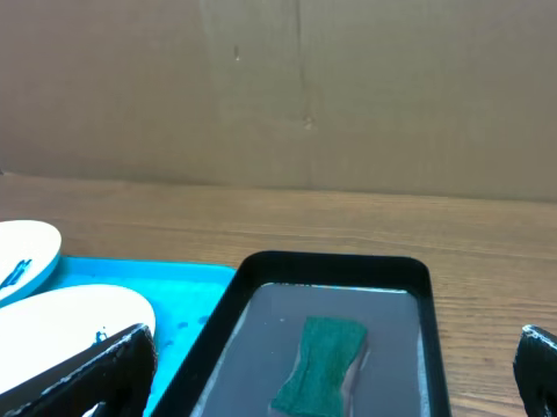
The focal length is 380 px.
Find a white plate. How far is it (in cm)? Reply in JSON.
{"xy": [33, 334], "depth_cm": 34.2}
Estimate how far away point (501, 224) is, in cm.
52.7
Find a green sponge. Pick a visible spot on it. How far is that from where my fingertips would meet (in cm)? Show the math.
Where the fingertips would meet: pixel (332, 345), depth: about 9.5 cm
Green sponge: pixel (315, 393), depth: about 26.3 cm
Forward = object depth - fingertip depth = 26.3 - 9.5 = 16.8 cm
Right of the fingertips: about -1.3 cm
Down from the fingertips: about 9.6 cm
Straight-line distance = sqrt(forward^2 + right^2 + down^2) = sqrt(16.8^2 + (-1.3)^2 + 9.6^2) = 19.4 cm
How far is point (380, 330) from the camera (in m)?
0.343
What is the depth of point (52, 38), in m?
0.625
